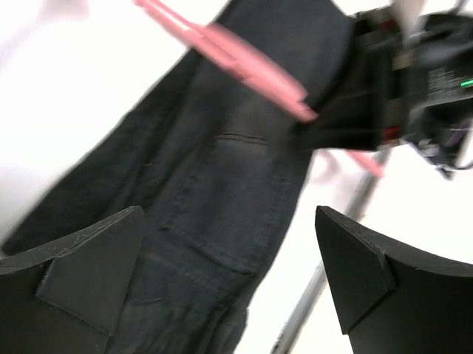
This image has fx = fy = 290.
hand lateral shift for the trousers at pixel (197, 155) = Left 1.4 inches
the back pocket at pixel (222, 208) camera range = 11.6 inches
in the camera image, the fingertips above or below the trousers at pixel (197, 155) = Below
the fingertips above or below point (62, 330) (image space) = Above
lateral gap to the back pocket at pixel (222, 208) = Left 0.4 inches
